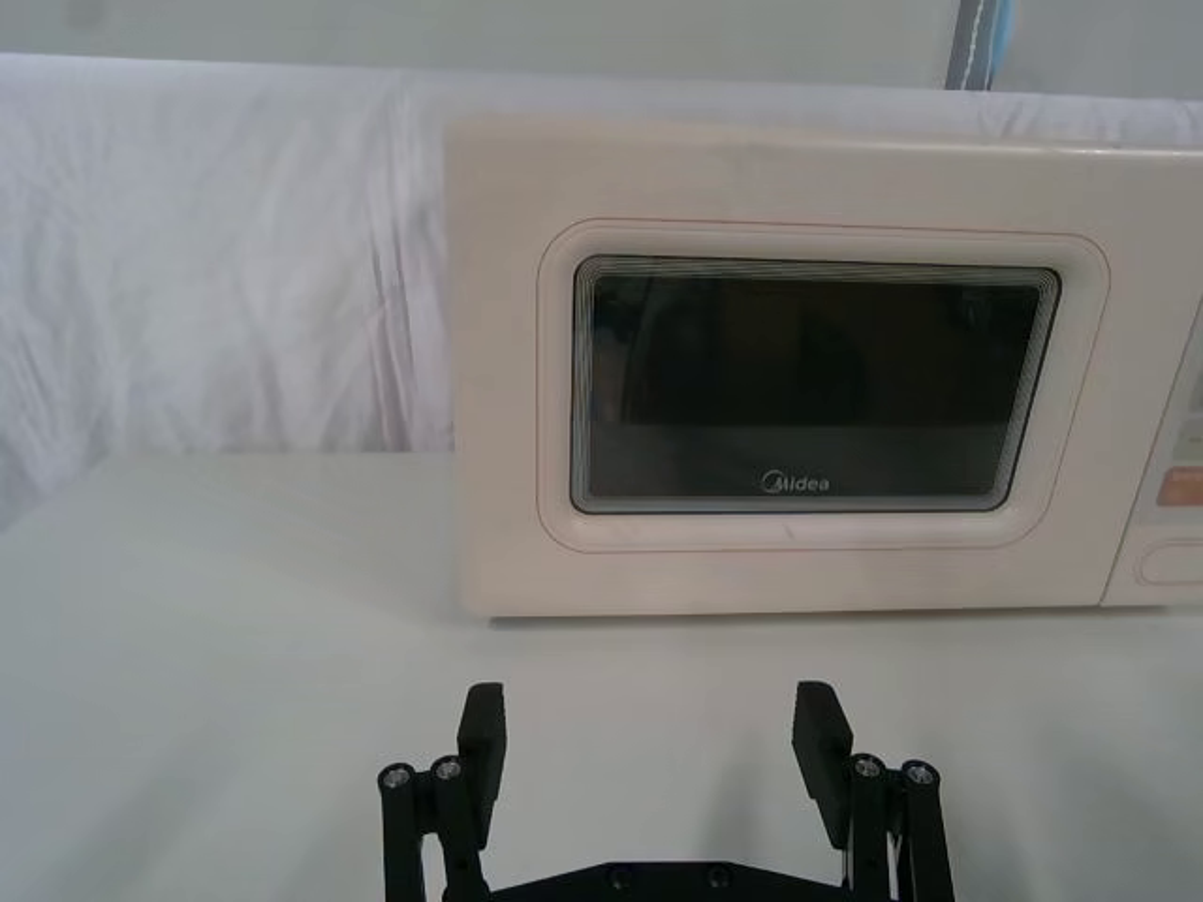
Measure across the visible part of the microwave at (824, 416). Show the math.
True size ≈ 23.6 cm
Opposite edges: (824, 134), (824, 609)
Size in pixels = 609 - 134 = 475 px
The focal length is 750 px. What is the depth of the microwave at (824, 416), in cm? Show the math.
Distance = focal length × true size / size in pixels = 750 × 23.6 / 475 = 37.3 cm
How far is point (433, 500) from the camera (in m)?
0.553
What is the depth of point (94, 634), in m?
0.401
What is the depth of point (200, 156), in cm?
60.7
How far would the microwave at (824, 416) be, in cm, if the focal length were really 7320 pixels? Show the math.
Distance = focal length × true size / size in pixels = 7320 × 23.6 / 475 = 363.7 cm
